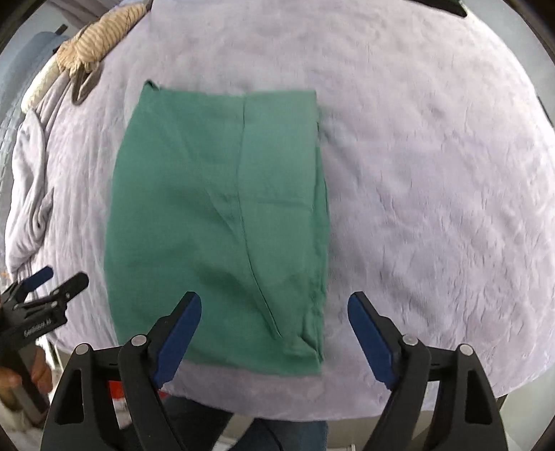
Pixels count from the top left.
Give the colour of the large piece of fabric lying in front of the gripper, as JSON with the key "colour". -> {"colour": "green"}
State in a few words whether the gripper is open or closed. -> It is open
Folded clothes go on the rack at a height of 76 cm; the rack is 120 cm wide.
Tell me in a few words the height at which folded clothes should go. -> 76 cm
Depth of the spot near 423,171 from the viewer, in centimetres? Leave out the unit. -> 19.1
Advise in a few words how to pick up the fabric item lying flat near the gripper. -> Pinch an edge and lift gently
